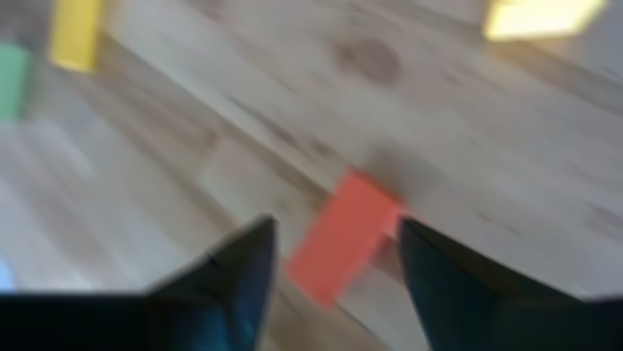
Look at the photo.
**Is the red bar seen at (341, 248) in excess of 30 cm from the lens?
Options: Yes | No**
No

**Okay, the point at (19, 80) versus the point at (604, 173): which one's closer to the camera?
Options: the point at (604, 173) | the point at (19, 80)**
the point at (604, 173)

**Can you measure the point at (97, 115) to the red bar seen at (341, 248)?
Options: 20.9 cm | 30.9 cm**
20.9 cm

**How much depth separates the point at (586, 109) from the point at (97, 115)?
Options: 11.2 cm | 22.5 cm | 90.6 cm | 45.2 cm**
11.2 cm

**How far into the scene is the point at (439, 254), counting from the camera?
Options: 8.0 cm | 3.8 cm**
8.0 cm

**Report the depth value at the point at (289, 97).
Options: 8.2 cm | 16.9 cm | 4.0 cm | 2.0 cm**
16.9 cm

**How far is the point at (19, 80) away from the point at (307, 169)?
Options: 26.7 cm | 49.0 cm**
26.7 cm

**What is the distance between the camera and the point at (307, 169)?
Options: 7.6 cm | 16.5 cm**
16.5 cm

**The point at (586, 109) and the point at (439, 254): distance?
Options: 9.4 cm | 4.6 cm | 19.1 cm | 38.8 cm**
9.4 cm

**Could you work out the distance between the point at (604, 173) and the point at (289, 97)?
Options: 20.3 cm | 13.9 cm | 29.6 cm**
13.9 cm

